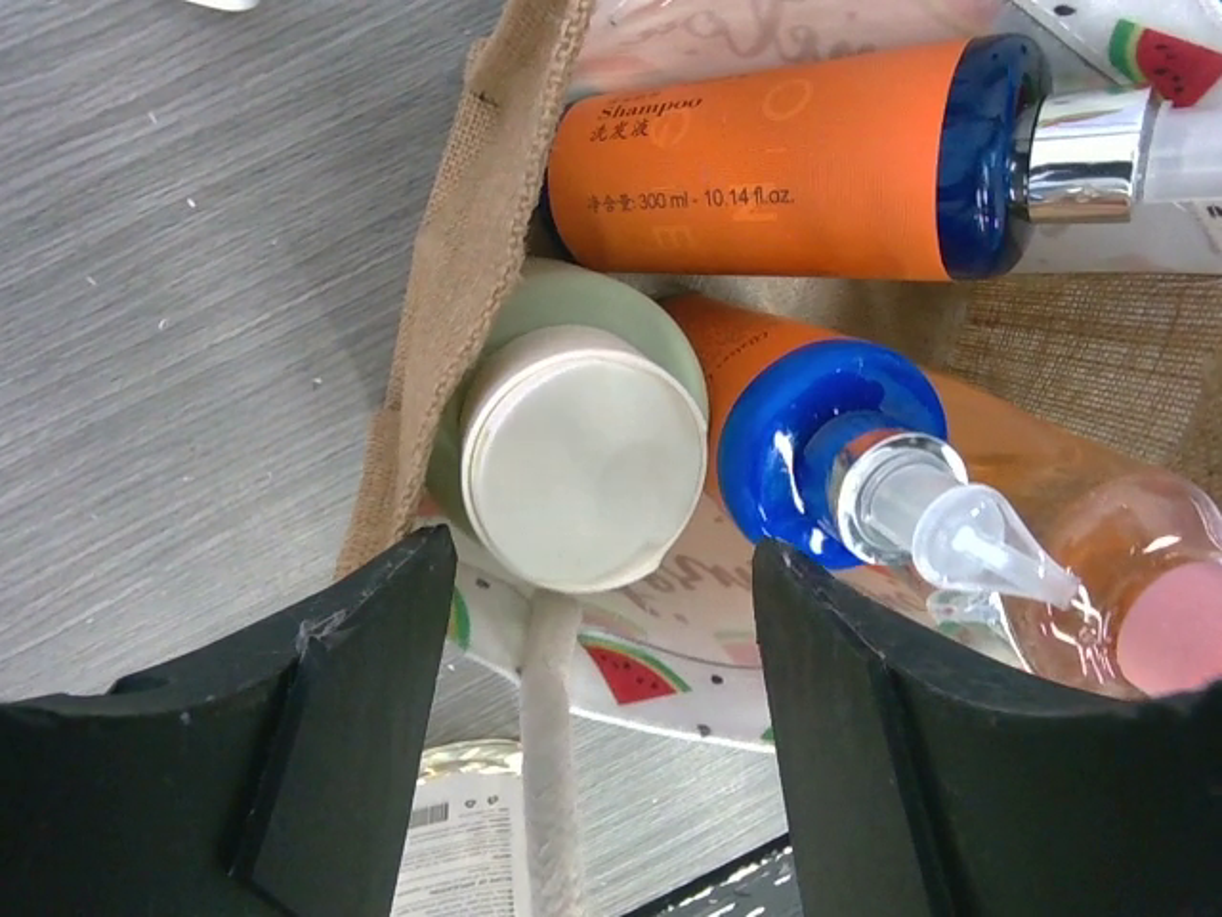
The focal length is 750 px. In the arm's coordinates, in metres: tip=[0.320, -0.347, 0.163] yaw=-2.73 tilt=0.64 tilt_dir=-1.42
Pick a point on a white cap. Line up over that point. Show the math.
White cap: at (583, 438)
Where the gripper would land: (600, 547)
Offset right in the picture ≈ -0.005 m
Offset up in the picture ≈ 0.025 m
Picture right, in the arm's axes = (cos(yaw), sin(yaw)) = (cos(-2.73), sin(-2.73)) = (-0.916, -0.400)
Picture up, in the arm's axes = (-sin(yaw), cos(yaw)) = (0.400, -0.916)
Move = offset right · picture right + offset up · picture up = -0.005 · (-0.916, -0.400) + 0.025 · (0.400, -0.916) = (0.015, -0.021) m
New position = tip + move = (0.320, -0.347) + (0.015, -0.021) = (0.335, -0.368) m
Length of the move = √(0.015² + (-0.021)²) = 0.026 m
Lined up before moving (within 0.02 m)? 0.026 ≥ 0.02, so no
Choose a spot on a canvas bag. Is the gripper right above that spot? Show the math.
Canvas bag: at (1104, 354)
Where the gripper would land: (600, 547)
Offset right in the picture ≈ 0.170 m
Offset up in the picture ≈ 0.030 m
Picture right, in the arm's axes = (cos(yaw), sin(yaw)) = (cos(-2.73), sin(-2.73)) = (-0.916, -0.400)
Picture up, in the arm's axes = (-sin(yaw), cos(yaw)) = (0.400, -0.916)
Move = offset right · picture right + offset up · picture up = 0.170 · (-0.916, -0.400) + 0.030 · (0.400, -0.916) = (-0.144, -0.095) m
New position = tip + move = (0.320, -0.347) + (-0.144, -0.095) = (0.176, -0.442) m
Length of the move = √((-0.144)² + (-0.095)²) = 0.173 m
Lined up (within 0.02 m)? 0.173 ≥ 0.02, so no
